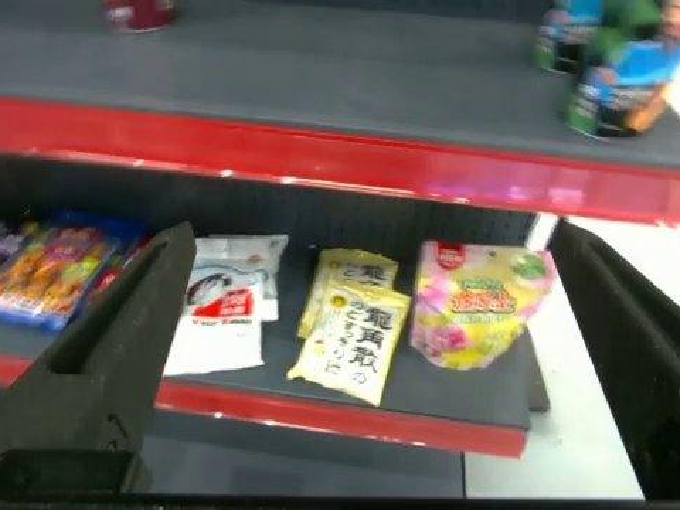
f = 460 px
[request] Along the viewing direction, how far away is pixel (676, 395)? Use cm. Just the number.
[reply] 7.9
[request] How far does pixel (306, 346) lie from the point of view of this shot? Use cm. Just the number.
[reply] 65.0
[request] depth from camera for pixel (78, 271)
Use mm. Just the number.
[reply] 724
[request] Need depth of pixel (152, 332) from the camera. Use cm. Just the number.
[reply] 9.9
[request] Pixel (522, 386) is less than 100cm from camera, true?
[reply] yes
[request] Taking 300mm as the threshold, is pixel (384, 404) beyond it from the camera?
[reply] yes
